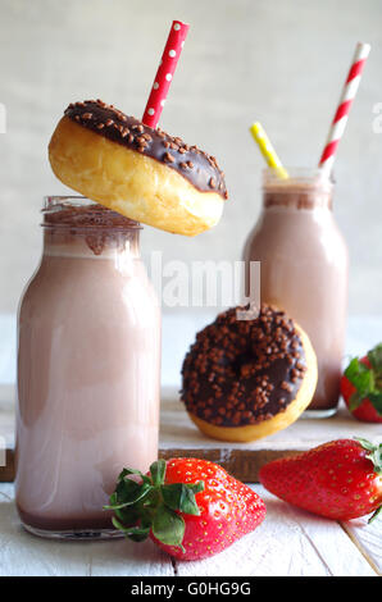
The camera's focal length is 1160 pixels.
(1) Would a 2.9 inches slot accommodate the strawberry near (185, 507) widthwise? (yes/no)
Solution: yes
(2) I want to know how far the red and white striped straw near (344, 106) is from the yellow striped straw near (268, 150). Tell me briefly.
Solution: Straight line: 1.9 inches.
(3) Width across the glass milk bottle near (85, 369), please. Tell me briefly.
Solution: Approximately 2.2 inches.
